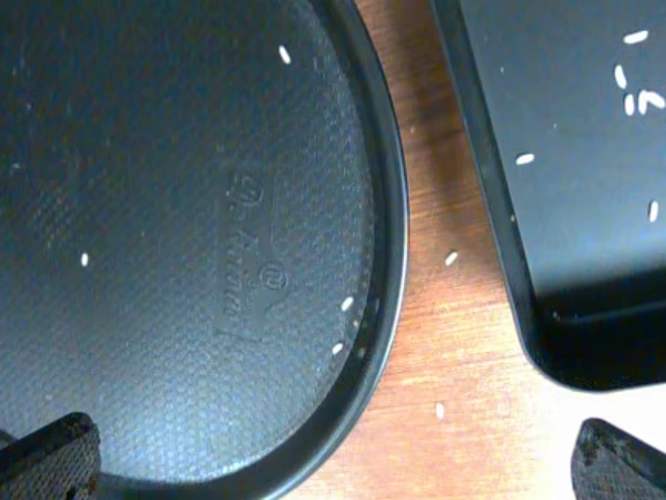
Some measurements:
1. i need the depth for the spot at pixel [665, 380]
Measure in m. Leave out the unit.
0.165
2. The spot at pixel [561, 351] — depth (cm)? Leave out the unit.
19.2
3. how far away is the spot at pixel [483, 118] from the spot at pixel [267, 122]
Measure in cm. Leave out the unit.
8.8
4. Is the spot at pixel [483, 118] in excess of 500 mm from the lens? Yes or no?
No.
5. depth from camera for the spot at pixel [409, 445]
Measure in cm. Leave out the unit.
24.4
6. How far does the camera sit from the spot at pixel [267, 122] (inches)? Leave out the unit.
8.4
